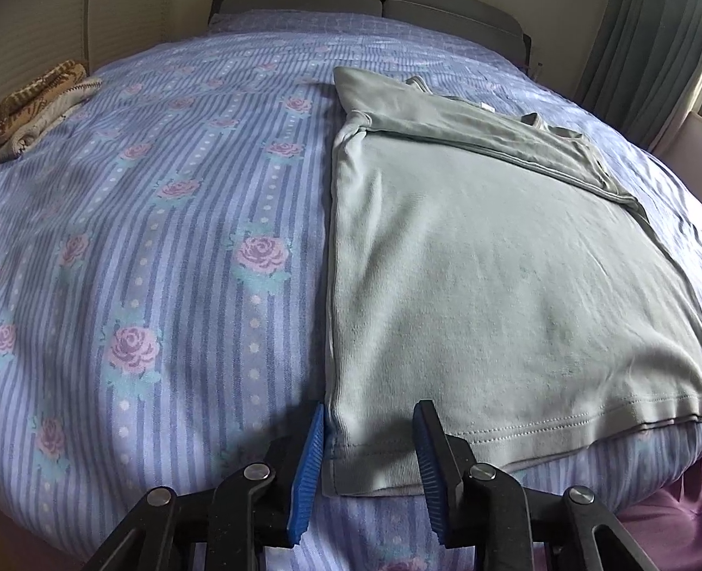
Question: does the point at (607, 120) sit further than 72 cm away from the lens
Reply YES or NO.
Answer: YES

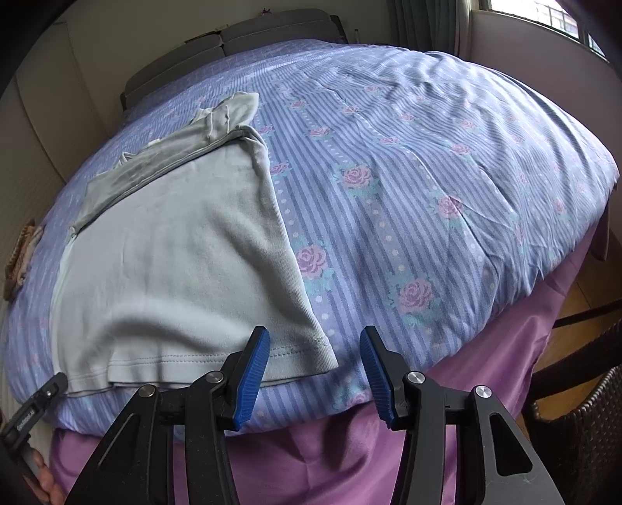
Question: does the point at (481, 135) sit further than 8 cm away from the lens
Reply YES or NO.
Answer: YES

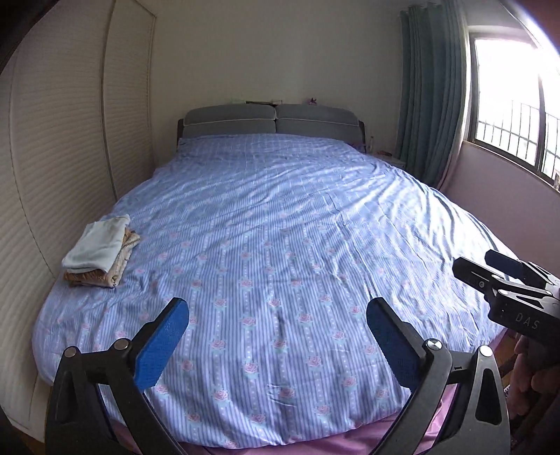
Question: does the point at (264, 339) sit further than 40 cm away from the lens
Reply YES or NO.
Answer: NO

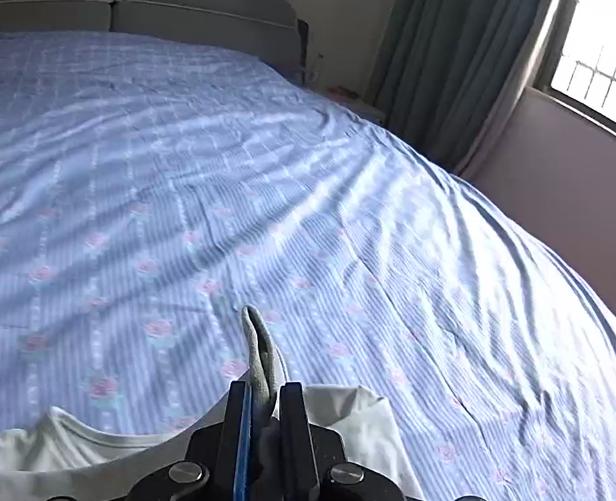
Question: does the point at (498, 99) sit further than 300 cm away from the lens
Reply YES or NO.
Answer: NO

